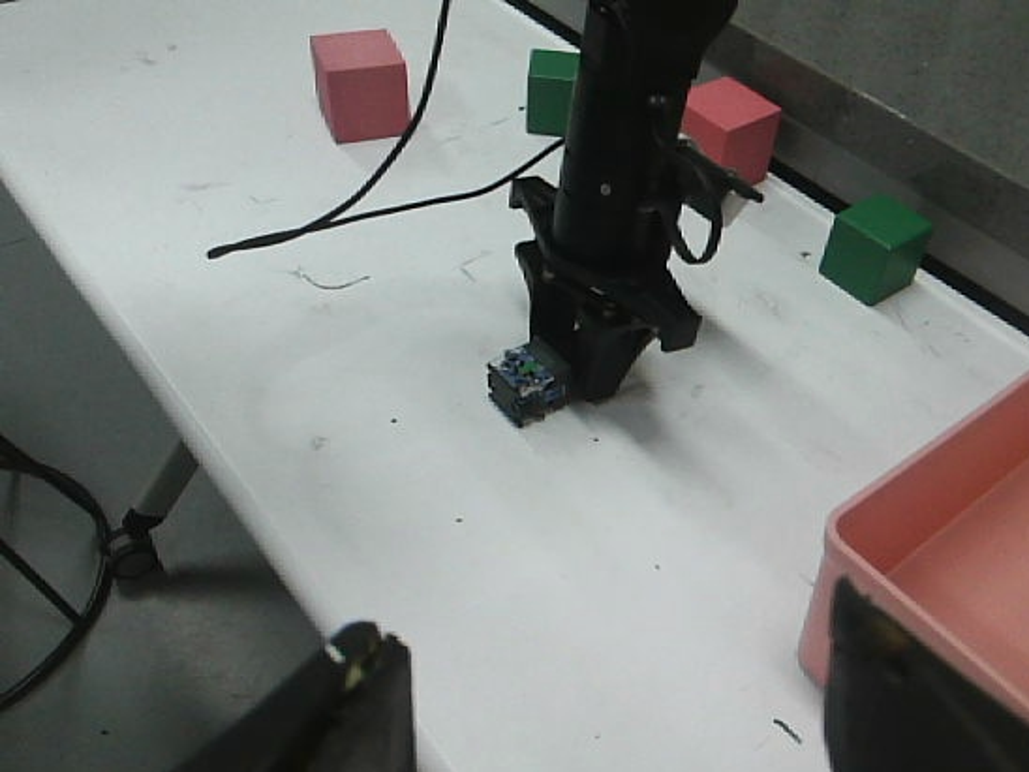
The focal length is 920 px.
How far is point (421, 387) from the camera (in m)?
0.55
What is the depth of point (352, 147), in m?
0.72
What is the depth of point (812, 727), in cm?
42.6
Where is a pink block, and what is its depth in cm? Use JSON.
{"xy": [361, 70], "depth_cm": 68.4}
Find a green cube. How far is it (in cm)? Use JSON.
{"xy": [877, 239], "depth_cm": 60.8}
